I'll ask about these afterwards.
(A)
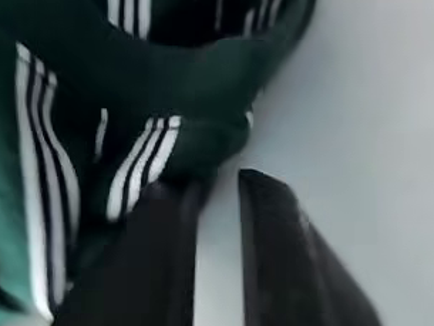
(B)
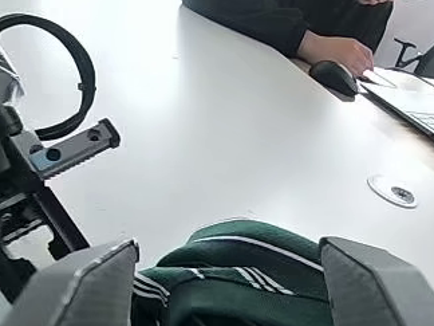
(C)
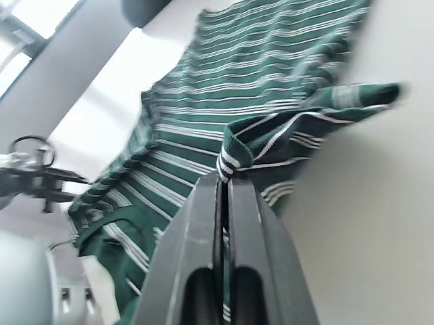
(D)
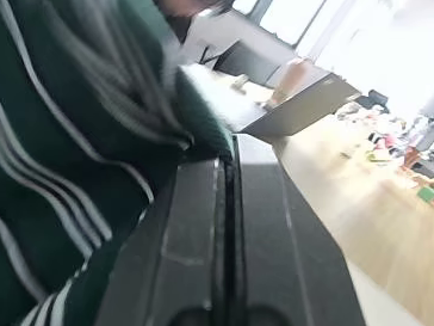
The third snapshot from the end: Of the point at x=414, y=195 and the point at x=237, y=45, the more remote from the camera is the point at x=237, y=45.
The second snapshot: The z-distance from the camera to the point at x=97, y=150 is 19.9 centimetres.
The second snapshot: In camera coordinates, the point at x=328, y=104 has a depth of 69.4 centimetres.
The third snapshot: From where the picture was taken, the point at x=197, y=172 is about 21.8 centimetres away.
